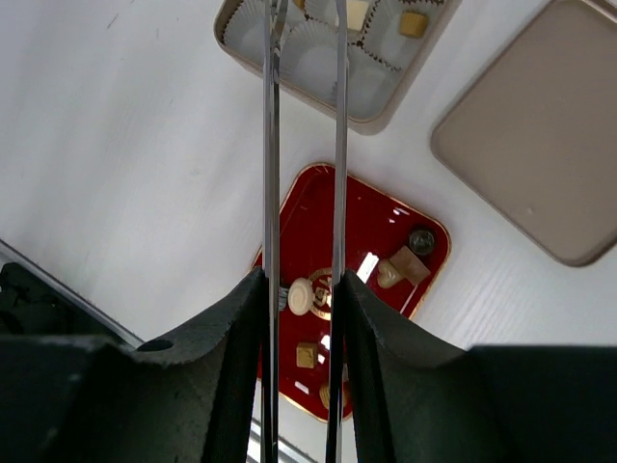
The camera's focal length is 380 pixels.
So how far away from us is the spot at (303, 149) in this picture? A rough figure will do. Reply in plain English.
40 cm, roughly.
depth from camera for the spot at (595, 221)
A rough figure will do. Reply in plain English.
Looks like 33 cm.
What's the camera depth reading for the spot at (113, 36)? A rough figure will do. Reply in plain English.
44 cm, roughly.
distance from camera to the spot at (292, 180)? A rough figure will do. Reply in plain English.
40 cm.
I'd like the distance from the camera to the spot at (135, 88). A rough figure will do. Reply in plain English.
Close to 44 cm.
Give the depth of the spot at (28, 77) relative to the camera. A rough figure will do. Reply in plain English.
I'd say 48 cm.
